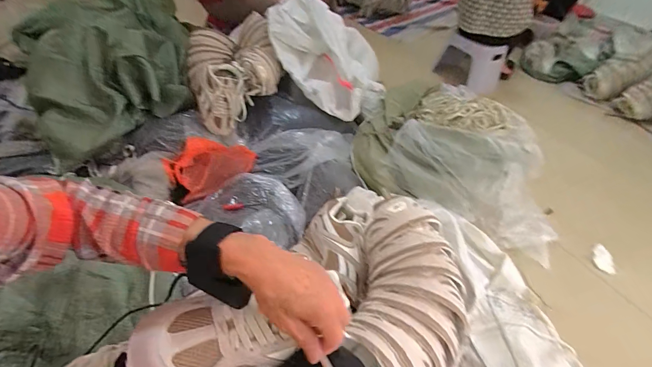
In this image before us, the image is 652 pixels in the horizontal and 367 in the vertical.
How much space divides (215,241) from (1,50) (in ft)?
6.20

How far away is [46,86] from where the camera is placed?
1385 millimetres

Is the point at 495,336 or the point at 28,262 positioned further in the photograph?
the point at 495,336

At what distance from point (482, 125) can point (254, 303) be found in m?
1.08

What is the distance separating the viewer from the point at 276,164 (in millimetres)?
1017

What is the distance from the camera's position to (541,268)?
977 millimetres

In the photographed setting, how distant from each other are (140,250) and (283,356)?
0.614 feet

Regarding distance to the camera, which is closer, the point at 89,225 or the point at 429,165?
the point at 89,225

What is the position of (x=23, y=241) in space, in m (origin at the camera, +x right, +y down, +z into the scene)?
(-0.249, 0.048, 0.257)

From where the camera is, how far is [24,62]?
1.41 meters

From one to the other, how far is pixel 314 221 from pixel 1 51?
1.78 m

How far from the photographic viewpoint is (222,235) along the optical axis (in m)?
0.30

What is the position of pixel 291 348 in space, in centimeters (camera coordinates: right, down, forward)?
(-3.8, 18.3, 34.5)

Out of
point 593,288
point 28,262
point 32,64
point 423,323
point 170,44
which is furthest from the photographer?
point 32,64

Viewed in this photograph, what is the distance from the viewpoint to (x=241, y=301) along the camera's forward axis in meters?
0.32

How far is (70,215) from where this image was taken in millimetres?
281

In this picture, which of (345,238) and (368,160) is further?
(368,160)

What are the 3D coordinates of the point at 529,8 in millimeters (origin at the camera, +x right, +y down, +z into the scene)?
(1034, -890, 1587)

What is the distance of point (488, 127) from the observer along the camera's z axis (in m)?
1.15

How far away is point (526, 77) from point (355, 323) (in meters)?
2.21

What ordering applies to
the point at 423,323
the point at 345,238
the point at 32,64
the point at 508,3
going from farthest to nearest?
the point at 508,3 → the point at 32,64 → the point at 345,238 → the point at 423,323

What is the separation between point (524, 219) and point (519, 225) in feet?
0.09

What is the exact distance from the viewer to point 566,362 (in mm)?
746
